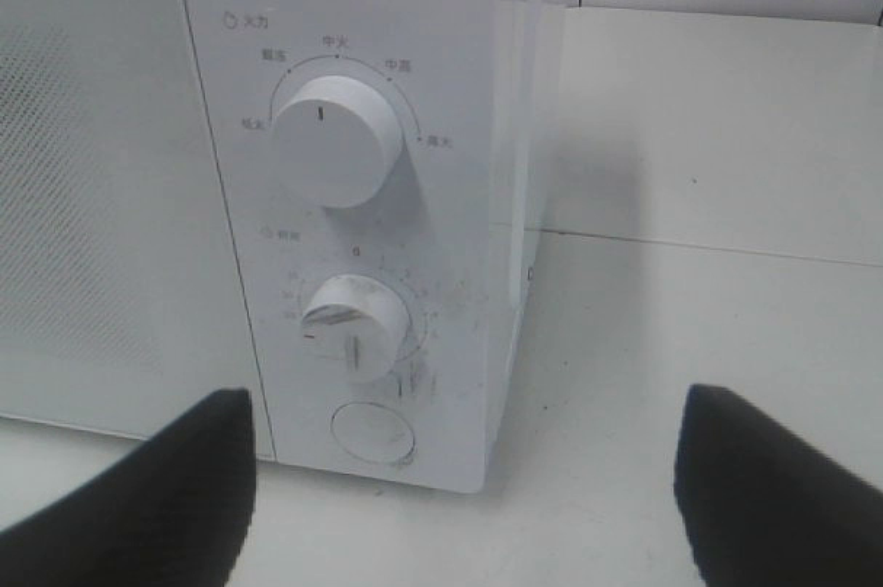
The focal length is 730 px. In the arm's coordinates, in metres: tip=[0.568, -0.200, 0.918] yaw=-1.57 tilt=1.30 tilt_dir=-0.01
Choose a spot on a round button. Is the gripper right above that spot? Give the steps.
Round button: at (371, 432)
Going straight down, the gripper lands: below the picture
Gap right in the picture ≈ -0.031 m
Gap up in the picture ≈ 0.121 m
Picture right, in the arm's axes = (cos(yaw), sin(yaw)) = (cos(-1.57), sin(-1.57)) = (0.001, -1.000)
Picture up, in the arm's axes = (-sin(yaw), cos(yaw)) = (1.000, 0.001)
Move = gap right × picture right + gap up × picture up = -0.031 × (0.001, -1.000) + 0.121 × (1.000, 0.001) = (0.121, 0.031) m
Goal = tip + move = (0.568, -0.200) + (0.121, 0.031) = (0.689, -0.169) m
Length of the move = √(0.121² + 0.031²) = 0.125 m
Lined up (within 0.02 m)? 0.125 ≥ 0.02, so no
